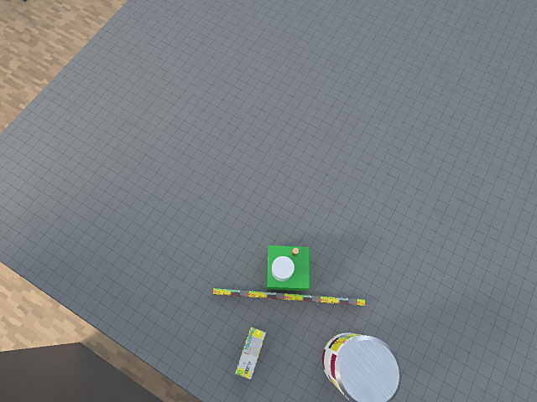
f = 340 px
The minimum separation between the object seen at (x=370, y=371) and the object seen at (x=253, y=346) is 8.5 cm.
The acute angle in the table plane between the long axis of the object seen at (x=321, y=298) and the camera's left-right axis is 4°.
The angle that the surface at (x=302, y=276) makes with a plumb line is 90°.
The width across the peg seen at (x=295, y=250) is 0.9 cm.
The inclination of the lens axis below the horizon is 71°.
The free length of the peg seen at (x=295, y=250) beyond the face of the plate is 2.0 cm.
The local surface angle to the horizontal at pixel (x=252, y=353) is 0°.
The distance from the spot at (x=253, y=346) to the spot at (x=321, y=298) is 11.7 cm.
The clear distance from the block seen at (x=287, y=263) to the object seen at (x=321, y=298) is 0.5 cm.
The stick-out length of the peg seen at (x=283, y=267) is 3.5 cm.
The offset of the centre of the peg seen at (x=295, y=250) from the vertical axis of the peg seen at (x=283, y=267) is 3.1 cm.
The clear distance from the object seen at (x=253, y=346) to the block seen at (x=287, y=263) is 5.7 cm.
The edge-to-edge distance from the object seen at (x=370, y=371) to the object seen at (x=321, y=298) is 3.9 cm.
